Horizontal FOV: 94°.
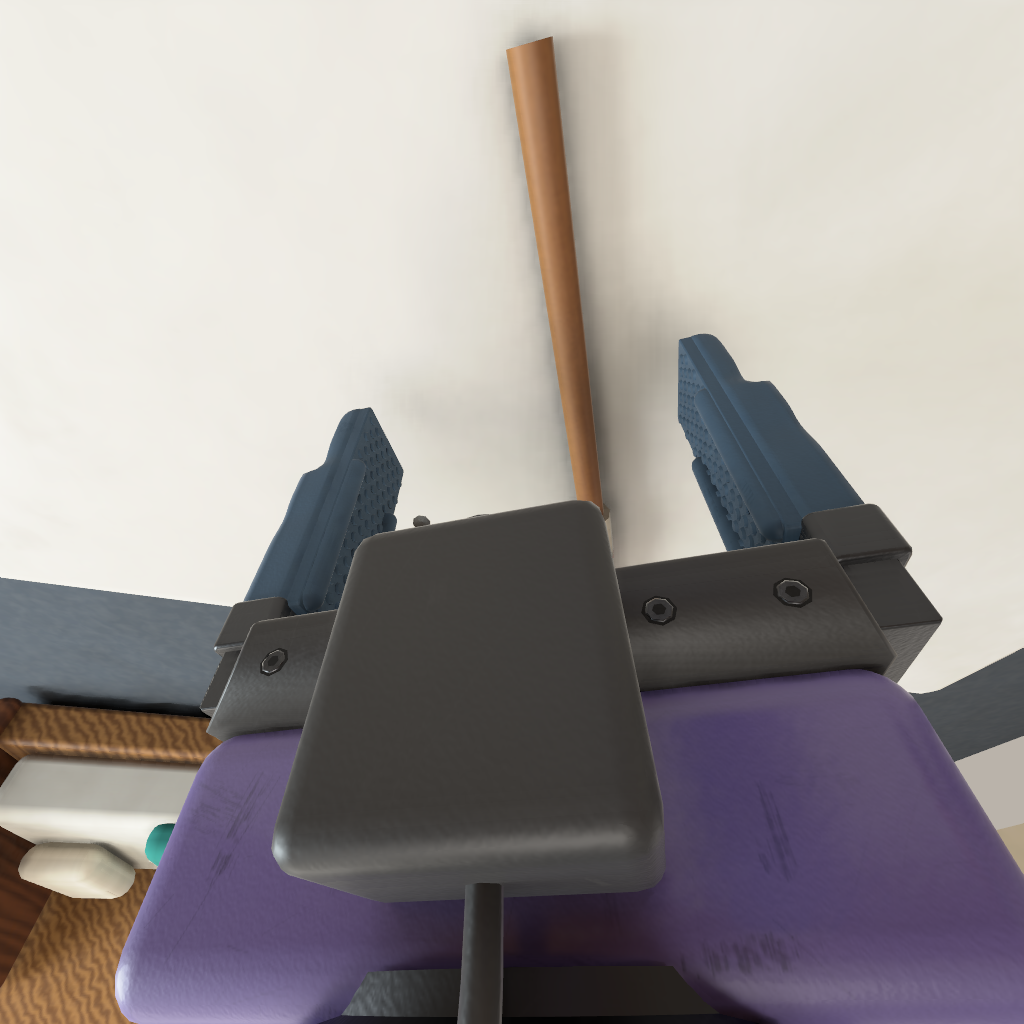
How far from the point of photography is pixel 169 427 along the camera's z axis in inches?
8.20

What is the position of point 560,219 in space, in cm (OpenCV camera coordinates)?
(1.5, -8.8, 14.3)

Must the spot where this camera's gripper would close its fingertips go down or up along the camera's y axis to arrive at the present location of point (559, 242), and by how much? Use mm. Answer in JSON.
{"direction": "up", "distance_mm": 51}

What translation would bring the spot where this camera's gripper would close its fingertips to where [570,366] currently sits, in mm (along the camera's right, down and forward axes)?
(17, -21, 21)

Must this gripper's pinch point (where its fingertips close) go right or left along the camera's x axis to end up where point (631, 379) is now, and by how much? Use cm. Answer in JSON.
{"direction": "right", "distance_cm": 4.4}

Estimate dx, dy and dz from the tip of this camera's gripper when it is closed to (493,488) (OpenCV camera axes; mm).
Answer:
(-14, 21, 81)

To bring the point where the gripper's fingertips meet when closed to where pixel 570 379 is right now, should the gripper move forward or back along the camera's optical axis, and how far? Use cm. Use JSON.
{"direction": "forward", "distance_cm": 2.5}

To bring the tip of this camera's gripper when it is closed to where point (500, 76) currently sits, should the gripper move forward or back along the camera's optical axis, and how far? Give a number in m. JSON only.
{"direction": "back", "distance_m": 0.025}

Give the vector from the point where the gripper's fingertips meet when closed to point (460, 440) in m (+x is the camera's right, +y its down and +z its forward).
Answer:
(-0.028, 0.000, 0.060)

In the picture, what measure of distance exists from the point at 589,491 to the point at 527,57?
14.7 centimetres

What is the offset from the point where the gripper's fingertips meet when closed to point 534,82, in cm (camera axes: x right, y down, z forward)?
(0.1, -7.7, -3.3)

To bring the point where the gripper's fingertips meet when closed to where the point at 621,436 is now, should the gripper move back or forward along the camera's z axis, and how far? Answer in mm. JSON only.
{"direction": "forward", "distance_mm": 59}

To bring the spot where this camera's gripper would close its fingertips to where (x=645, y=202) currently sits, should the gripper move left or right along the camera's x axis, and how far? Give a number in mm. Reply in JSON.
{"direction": "right", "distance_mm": 37}

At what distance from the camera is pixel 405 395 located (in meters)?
0.198

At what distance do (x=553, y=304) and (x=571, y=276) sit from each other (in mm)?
10

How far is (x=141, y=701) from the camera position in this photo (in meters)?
2.110

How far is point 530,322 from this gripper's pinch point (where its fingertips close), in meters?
0.044

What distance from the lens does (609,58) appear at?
0.418ft

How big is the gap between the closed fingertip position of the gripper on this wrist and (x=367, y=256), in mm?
76
